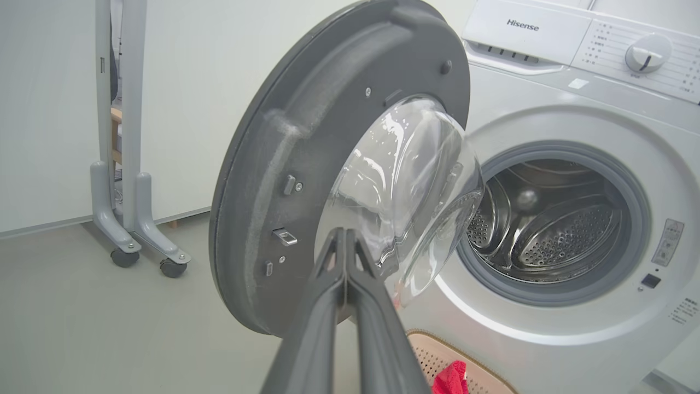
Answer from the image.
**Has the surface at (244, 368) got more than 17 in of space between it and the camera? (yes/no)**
yes

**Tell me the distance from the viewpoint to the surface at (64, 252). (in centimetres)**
about 67.2 cm

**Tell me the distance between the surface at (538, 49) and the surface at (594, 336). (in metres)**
about 0.523 m

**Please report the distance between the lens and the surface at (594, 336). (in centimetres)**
about 48.4 cm

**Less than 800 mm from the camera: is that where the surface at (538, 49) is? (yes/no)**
yes

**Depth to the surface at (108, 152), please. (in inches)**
about 29.6 in

